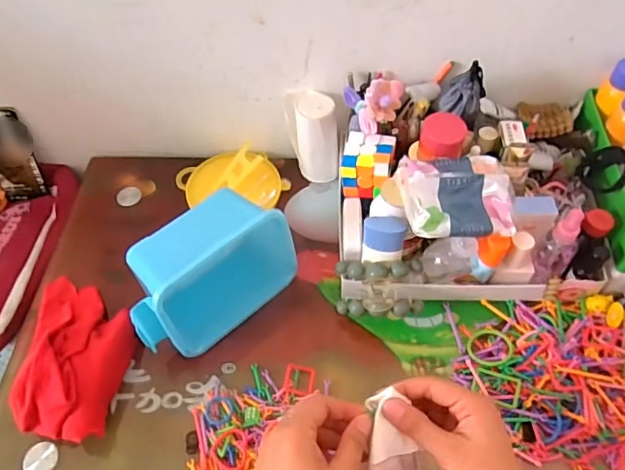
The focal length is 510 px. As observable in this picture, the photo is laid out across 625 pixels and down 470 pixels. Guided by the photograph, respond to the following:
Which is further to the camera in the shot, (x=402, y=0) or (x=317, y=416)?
(x=402, y=0)

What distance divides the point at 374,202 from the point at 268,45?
0.226 metres

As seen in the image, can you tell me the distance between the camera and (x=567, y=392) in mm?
518

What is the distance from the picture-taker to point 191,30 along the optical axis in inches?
23.55

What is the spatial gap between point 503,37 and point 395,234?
272 mm

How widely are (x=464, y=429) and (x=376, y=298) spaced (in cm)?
20.3

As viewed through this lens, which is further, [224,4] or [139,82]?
[139,82]

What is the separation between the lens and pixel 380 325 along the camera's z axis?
23.55 inches

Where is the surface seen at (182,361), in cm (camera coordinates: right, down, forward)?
(-15.3, 14.9, 60.1)

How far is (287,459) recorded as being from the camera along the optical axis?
13.60 inches

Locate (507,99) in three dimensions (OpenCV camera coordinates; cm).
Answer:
(25.5, -17.8, 66.8)

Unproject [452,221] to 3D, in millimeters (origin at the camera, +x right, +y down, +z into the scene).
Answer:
(139, -14, 507)

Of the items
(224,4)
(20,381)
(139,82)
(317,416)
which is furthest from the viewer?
(139,82)

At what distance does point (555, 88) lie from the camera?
645 millimetres

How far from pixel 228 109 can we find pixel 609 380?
558 millimetres

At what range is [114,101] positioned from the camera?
0.701 m

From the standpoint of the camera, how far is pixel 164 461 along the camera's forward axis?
20.59 inches

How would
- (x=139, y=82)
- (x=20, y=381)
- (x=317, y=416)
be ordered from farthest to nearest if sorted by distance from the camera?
1. (x=139, y=82)
2. (x=20, y=381)
3. (x=317, y=416)

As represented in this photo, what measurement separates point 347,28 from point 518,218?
292 millimetres

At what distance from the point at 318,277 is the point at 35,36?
1.510 feet

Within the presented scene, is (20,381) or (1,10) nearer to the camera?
(20,381)

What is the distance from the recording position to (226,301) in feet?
2.008

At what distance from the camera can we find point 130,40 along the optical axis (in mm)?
620
